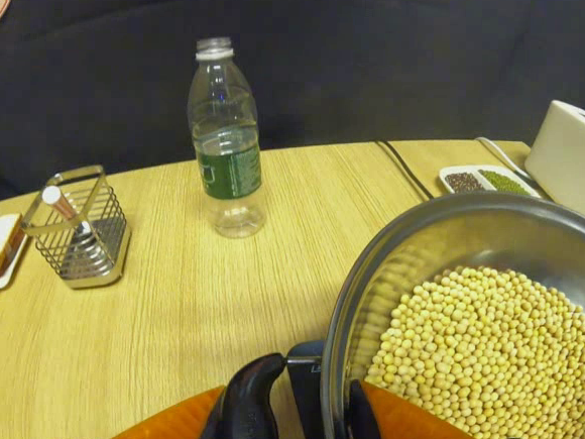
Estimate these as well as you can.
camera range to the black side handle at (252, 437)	9.2 centimetres
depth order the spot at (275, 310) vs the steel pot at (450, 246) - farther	the spot at (275, 310)
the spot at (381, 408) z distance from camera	10.2 centimetres
